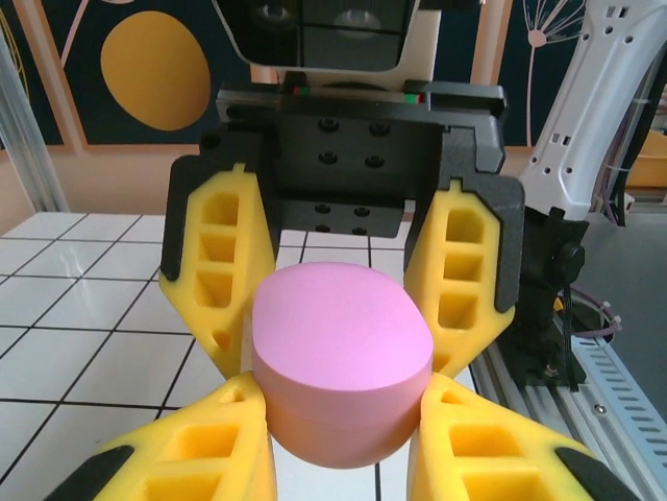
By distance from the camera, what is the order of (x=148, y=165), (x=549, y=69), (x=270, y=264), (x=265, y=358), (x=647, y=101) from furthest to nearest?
1. (x=148, y=165)
2. (x=549, y=69)
3. (x=647, y=101)
4. (x=270, y=264)
5. (x=265, y=358)

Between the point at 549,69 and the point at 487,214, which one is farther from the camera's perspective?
the point at 549,69

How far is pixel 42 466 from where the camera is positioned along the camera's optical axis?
33.6 centimetres

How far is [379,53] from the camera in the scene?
0.318 feet

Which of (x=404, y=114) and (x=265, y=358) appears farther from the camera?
(x=404, y=114)

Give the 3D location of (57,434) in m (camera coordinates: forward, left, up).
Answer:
(0.360, 0.242, -0.160)

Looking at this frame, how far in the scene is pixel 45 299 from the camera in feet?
1.720

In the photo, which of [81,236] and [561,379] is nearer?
[561,379]

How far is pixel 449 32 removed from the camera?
61.0 cm

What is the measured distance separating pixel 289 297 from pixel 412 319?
27mm

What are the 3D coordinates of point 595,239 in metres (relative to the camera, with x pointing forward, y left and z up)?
(0.658, -0.425, 0.021)

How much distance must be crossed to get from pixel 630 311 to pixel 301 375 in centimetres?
57.5

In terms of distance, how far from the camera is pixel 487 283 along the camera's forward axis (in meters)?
0.115

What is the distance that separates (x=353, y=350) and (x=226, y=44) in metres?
0.679

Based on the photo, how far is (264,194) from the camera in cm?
13.5

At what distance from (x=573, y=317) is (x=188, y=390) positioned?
44.6 cm

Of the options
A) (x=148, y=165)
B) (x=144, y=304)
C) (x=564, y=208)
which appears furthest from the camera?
(x=148, y=165)

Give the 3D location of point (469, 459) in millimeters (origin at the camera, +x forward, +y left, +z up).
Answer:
(60, -20, -30)

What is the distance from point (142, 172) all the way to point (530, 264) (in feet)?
2.180

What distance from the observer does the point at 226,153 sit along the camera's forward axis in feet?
0.411

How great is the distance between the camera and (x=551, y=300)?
438 millimetres

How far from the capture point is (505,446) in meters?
0.068

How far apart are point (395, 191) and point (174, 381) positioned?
34.7cm
